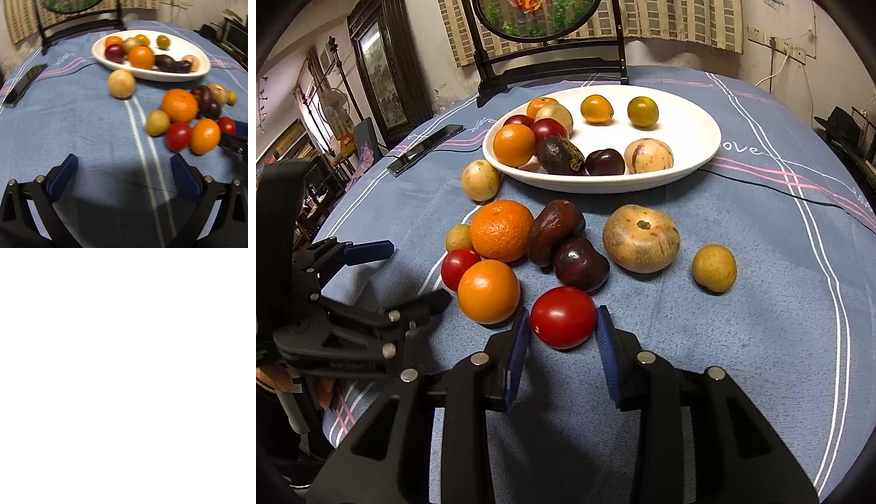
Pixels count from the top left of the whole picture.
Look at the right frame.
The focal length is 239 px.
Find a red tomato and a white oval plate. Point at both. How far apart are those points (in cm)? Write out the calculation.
Red tomato: at (563, 317), depth ≈ 10.3 cm
White oval plate: at (694, 163), depth ≈ 14.4 cm
Difference in the image plane ≈ 13.2 cm
Depth difference = 14.4 - 10.3 = 4.1 cm
Straight-line distance = √(difference in the image plane² + depth difference²) = √(13.2² + 4.1²) = 13.8 cm
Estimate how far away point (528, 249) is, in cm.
13.6
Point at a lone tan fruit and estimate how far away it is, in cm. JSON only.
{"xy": [714, 268], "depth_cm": 11.0}
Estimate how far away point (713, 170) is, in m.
0.183
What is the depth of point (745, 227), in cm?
13.9
